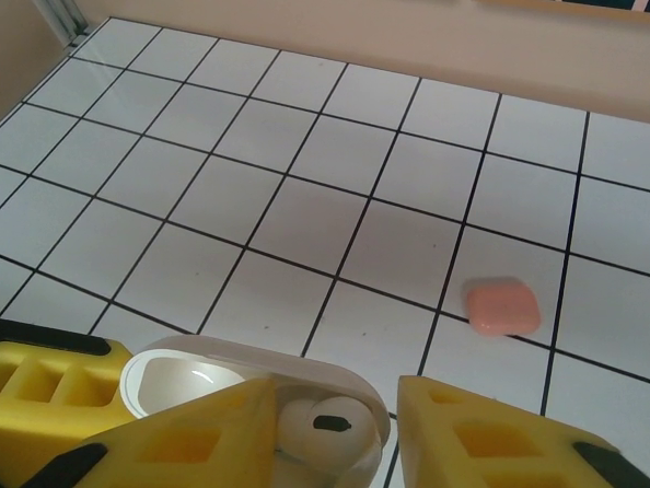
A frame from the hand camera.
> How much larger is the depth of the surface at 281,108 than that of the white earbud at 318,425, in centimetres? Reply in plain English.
Roughly 45.6 centimeters farther from the camera.
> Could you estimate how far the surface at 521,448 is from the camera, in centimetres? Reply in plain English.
Maybe 6.6 centimeters.
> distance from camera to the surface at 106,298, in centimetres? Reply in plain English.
About 42.8 centimeters.
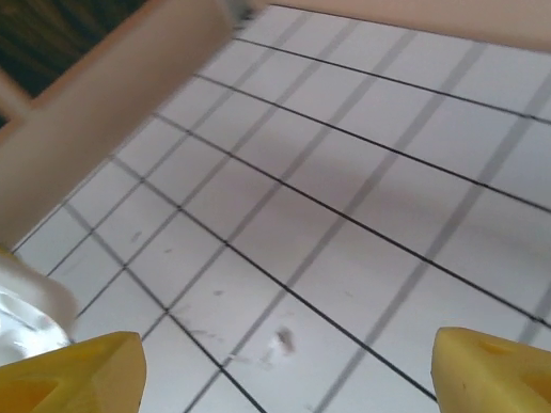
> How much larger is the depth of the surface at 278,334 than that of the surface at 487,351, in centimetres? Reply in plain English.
Roughly 33.5 centimeters farther from the camera.
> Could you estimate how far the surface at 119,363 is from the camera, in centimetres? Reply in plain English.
Maybe 8.2 centimeters.
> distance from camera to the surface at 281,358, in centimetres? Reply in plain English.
About 39.8 centimeters.
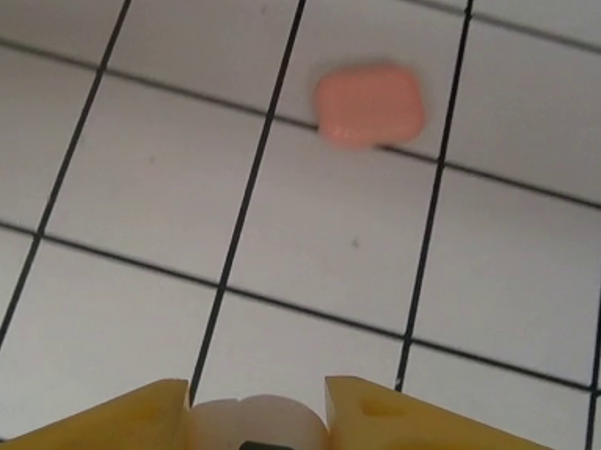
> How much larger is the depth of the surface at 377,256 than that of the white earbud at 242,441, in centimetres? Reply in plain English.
Roughly 25.4 centimeters farther from the camera.
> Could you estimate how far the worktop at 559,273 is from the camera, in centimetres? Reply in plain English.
Maybe 35.1 centimeters.
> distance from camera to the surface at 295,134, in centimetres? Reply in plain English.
About 34.8 centimeters.
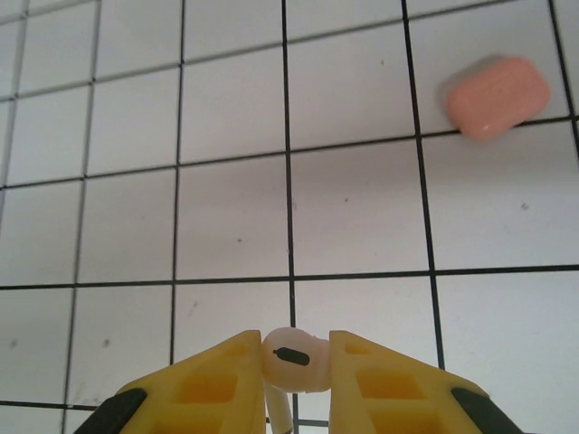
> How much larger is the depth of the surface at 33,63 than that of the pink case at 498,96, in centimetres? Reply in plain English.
Roughly 14.4 centimeters farther from the camera.
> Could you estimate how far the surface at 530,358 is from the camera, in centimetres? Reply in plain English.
Maybe 22.1 centimeters.
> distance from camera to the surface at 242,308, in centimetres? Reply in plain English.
About 27.4 centimeters.
